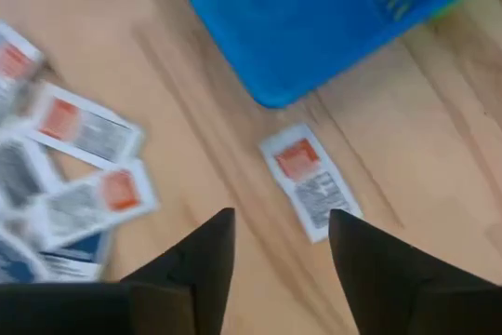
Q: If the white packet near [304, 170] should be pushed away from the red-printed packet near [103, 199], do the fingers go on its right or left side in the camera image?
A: left
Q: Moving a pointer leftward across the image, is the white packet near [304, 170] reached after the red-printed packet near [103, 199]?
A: no
